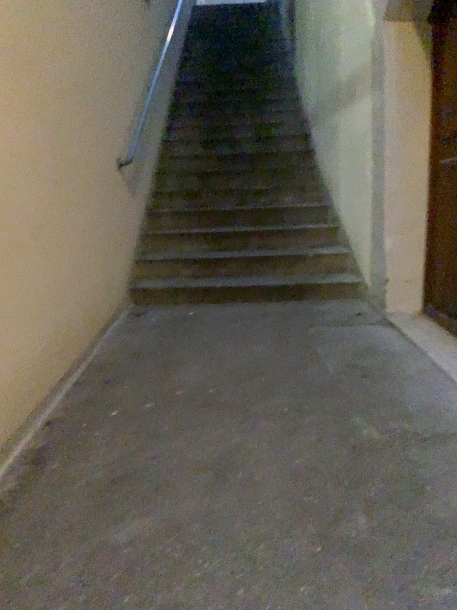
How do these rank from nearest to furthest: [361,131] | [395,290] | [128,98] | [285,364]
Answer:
[285,364] < [395,290] < [361,131] < [128,98]

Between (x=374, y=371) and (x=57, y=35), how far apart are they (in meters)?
2.09

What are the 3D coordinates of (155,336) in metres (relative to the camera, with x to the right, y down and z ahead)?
(-0.43, 0.22, 3.02)

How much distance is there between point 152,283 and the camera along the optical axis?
3.81 metres

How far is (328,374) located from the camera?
2.33 m

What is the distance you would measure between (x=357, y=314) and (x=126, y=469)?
1.98m

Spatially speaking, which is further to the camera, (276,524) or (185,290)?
(185,290)

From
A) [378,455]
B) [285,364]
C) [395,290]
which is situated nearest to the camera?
[378,455]

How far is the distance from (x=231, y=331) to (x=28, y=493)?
64.9 inches

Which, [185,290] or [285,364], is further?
[185,290]

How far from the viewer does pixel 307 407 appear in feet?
6.61

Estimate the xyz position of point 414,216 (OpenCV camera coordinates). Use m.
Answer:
(1.10, -0.48, 3.02)

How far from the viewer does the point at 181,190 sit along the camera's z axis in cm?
487

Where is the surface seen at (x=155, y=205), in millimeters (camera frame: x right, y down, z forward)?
(-666, -853, 4680)

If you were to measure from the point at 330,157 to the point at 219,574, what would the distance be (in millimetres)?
3895

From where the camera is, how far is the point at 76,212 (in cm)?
252

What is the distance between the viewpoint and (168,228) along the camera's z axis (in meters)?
4.40

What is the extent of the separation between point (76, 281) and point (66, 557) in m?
1.44

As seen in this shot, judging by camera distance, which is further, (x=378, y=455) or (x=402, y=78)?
(x=402, y=78)

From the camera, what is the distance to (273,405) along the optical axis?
2.06 metres

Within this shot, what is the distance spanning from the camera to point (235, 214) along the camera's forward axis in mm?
4566

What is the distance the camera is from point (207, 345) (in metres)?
2.82

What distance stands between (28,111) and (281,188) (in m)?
3.20
